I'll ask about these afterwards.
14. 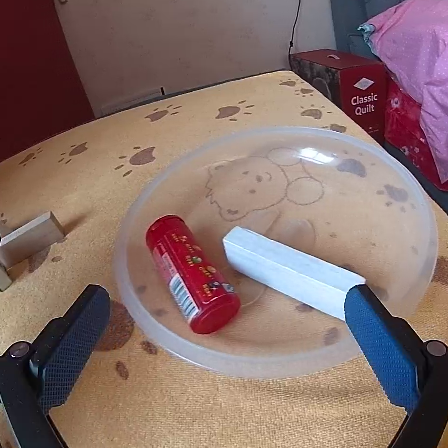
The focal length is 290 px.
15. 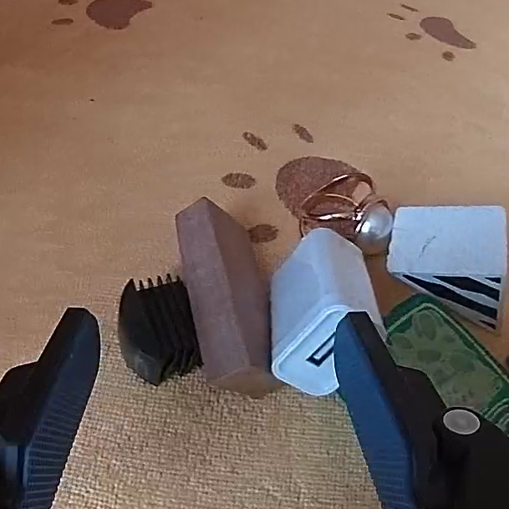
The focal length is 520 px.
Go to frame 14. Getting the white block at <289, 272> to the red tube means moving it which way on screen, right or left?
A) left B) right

A

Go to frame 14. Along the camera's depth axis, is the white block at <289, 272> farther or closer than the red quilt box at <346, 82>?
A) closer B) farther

A

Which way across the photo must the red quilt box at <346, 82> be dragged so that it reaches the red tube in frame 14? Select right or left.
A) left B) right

A

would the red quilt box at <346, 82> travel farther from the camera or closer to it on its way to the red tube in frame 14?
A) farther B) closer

B

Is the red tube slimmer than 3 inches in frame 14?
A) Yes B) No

A

